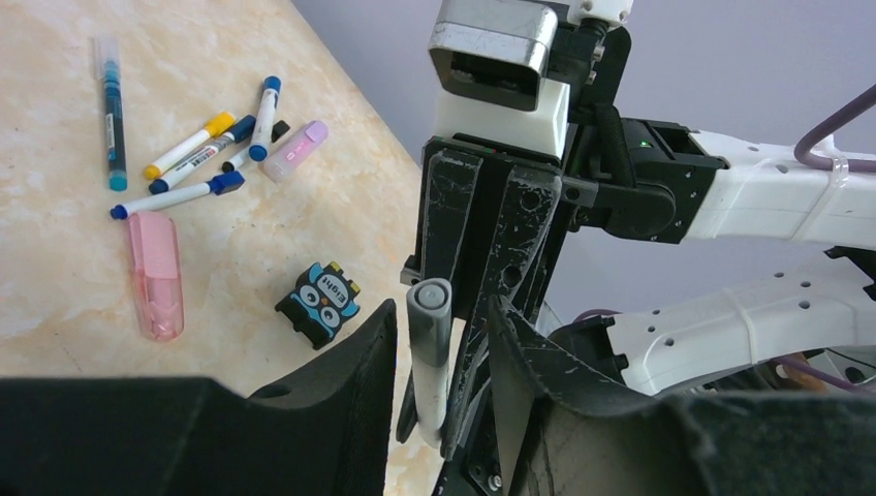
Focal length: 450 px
Compare the grey cap with the pink highlighter: which one is closer to the camera?
=> the grey cap
Can you estimate how far the teal-tipped pen @ [112, 115] is from the grey cap @ [429, 311]? (in inches)
=> 12 inches
